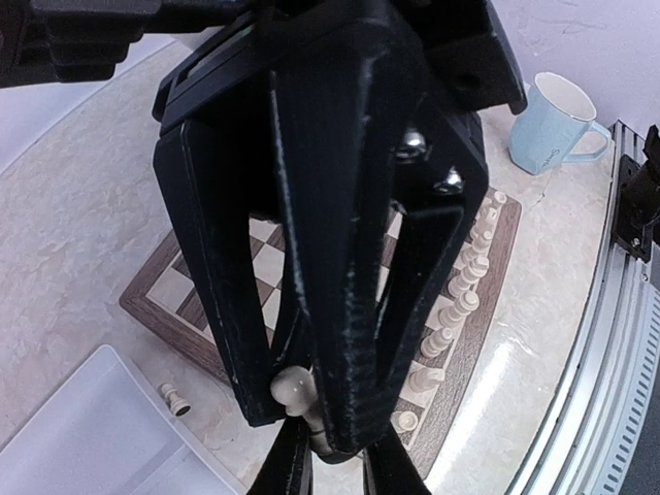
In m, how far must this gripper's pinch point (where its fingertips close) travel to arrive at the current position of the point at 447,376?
0.196

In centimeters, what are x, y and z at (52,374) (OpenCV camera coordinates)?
(-26.4, 12.0, 25.9)

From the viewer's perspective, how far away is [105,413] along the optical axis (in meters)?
0.249

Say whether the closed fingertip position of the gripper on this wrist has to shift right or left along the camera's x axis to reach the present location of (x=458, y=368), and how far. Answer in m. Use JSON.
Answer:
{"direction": "right", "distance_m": 0.099}

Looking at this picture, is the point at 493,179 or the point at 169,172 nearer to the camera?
the point at 169,172

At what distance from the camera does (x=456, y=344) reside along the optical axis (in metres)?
0.275

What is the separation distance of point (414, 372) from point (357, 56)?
0.831 feet

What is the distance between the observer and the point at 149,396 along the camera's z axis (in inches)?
10.31

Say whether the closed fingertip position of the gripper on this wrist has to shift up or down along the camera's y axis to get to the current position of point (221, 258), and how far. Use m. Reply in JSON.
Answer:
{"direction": "up", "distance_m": 0.048}

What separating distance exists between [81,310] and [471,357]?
0.356 metres

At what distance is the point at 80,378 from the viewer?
0.844 ft

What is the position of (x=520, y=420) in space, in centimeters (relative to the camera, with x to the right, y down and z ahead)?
(16.6, 15.2, 26.7)

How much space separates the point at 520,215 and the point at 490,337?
13.3 centimetres

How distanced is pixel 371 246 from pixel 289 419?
5.7 centimetres

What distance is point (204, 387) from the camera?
10.68 inches

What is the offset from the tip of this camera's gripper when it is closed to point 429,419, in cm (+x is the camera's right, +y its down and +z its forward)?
(7.2, 7.7, 15.1)

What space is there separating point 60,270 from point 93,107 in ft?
0.886

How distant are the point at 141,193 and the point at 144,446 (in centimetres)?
25.8

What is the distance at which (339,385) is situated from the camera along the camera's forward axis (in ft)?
0.206

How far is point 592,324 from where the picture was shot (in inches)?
12.29

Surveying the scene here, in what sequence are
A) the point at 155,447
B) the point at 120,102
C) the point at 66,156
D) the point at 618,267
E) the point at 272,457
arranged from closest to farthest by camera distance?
the point at 272,457, the point at 155,447, the point at 618,267, the point at 66,156, the point at 120,102

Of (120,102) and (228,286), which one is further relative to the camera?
(120,102)

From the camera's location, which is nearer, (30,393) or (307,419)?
(307,419)

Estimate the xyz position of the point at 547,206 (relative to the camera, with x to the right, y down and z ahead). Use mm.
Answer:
(258, -49, 383)

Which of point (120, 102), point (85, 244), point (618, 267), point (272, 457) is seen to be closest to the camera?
point (272, 457)

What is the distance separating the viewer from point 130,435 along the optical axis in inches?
9.56

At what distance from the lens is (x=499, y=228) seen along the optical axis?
0.333 m
